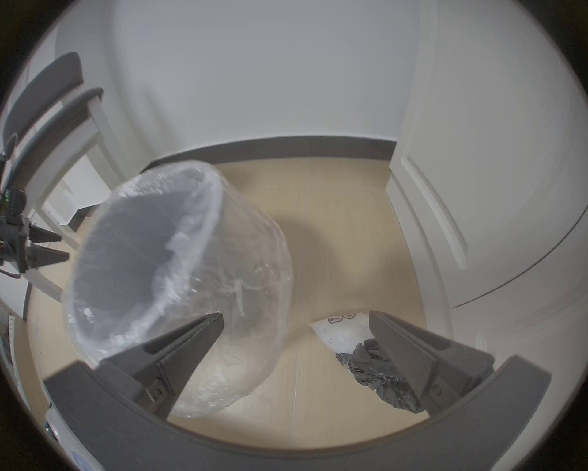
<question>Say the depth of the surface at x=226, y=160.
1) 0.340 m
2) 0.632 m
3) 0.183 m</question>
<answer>2</answer>
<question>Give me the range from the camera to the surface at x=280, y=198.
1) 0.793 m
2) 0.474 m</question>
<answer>2</answer>
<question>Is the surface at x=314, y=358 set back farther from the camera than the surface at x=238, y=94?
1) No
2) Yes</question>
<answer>1</answer>
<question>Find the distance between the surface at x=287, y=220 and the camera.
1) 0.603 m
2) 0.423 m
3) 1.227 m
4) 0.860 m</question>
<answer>2</answer>
